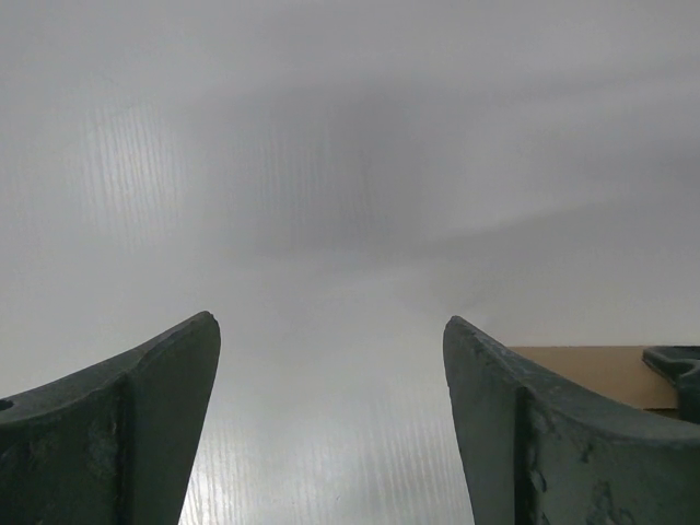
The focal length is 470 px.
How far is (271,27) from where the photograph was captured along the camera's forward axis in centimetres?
31.8

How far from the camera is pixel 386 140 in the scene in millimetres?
322

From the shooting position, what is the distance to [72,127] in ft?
0.978

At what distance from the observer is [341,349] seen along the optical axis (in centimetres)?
30.9

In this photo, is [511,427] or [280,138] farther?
[280,138]

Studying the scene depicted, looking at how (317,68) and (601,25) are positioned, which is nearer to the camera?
(317,68)

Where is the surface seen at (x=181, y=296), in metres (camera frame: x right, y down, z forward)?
(-0.107, 0.022, 0.299)

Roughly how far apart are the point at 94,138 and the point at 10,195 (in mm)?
62

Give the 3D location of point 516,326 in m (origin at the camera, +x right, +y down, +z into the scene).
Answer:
(0.115, 0.044, 0.326)

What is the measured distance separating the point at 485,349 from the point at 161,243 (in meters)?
0.246

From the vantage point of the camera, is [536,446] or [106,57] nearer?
[536,446]

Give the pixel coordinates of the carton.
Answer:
(586,373)

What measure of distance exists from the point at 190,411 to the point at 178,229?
0.659 ft

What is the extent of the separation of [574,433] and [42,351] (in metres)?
0.315

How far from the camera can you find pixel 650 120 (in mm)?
349

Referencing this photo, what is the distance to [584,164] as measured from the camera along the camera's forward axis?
1.116 feet

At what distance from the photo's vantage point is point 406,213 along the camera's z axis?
1.052ft

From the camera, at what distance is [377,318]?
0.314 meters
